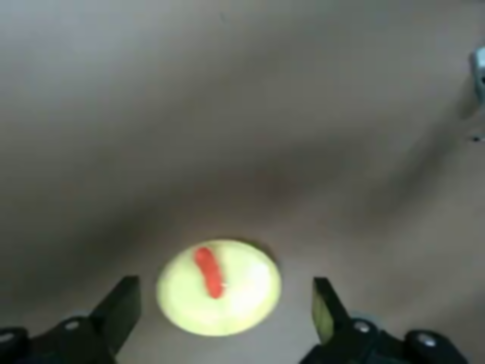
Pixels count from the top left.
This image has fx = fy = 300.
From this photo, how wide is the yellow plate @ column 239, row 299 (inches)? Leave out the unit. 7.5
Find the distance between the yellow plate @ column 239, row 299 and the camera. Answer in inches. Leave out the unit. 18.7
